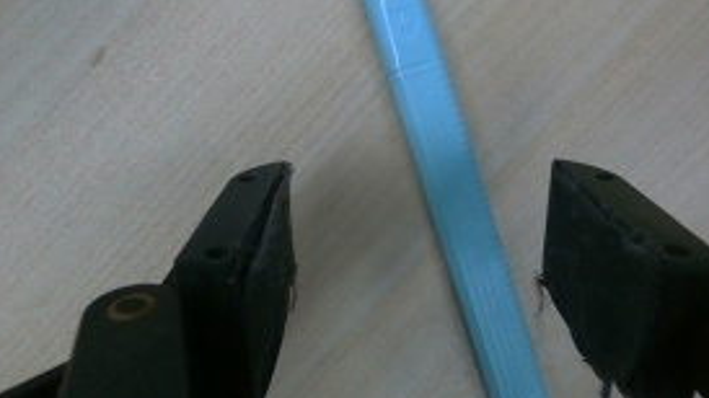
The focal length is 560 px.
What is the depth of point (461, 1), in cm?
12.4
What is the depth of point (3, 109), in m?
0.119
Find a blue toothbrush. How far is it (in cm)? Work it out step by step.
Location: (399, 19)
Edges: (412, 149), (466, 132)
Span in pixels = √((466 − 412)² + (149 − 132)²) = 57 px
Actual span ≈ 1.2 cm
Depth = focal length × actual span ÷ span in pixels = 560 × 1.2 ÷ 57 = 11.8 cm
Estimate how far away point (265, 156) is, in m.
0.124
